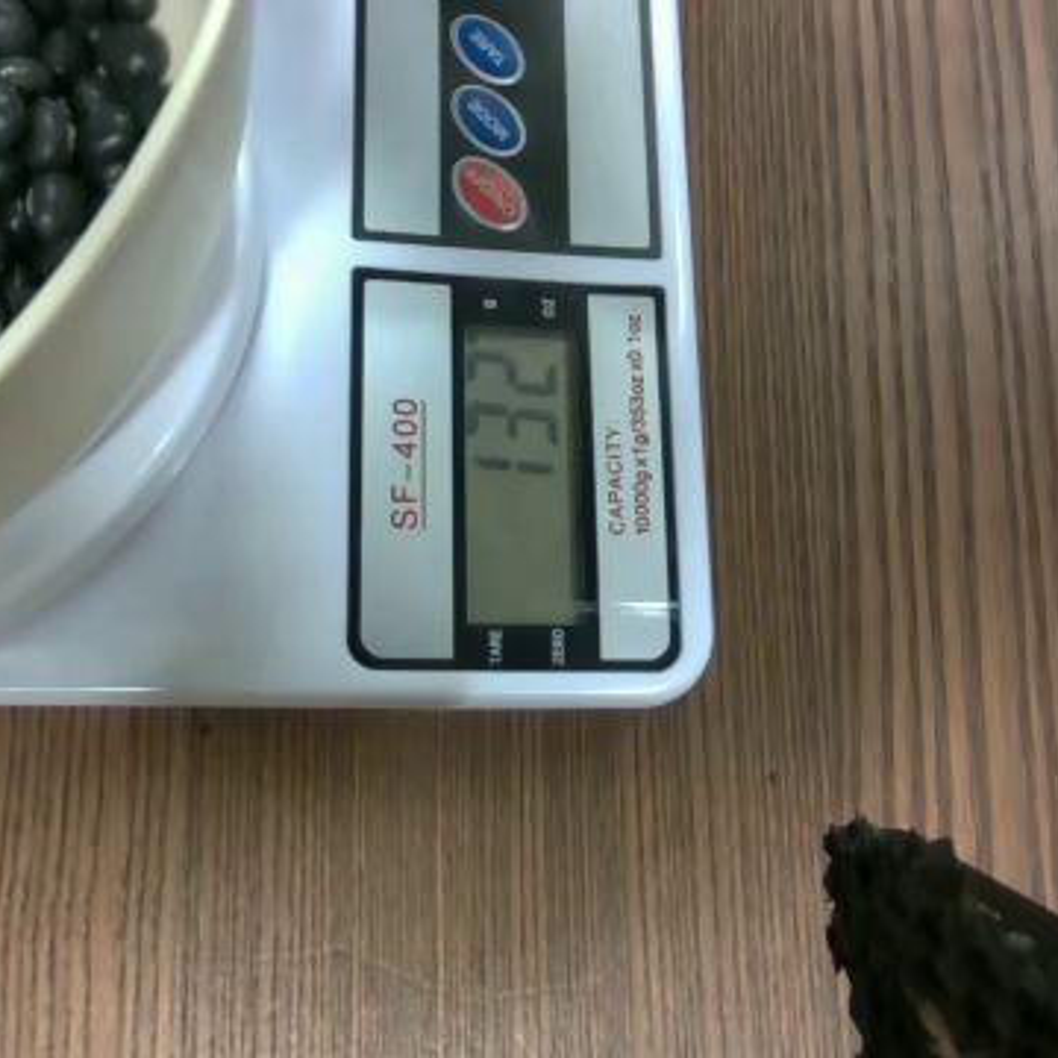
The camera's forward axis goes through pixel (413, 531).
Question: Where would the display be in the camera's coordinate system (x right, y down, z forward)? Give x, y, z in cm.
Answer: [1.8, -2.9, 16.4]

